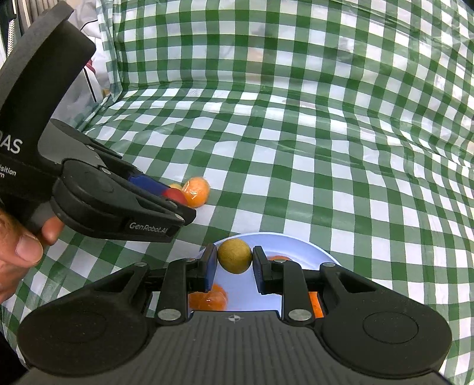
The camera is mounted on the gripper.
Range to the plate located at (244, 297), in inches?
~8.2 in
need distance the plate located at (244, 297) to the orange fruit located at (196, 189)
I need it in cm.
~14.0 cm
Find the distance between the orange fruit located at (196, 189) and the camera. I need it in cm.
~27.1 cm
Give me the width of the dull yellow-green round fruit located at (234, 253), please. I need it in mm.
~23 mm
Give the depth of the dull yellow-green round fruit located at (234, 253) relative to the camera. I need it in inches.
~5.4 in
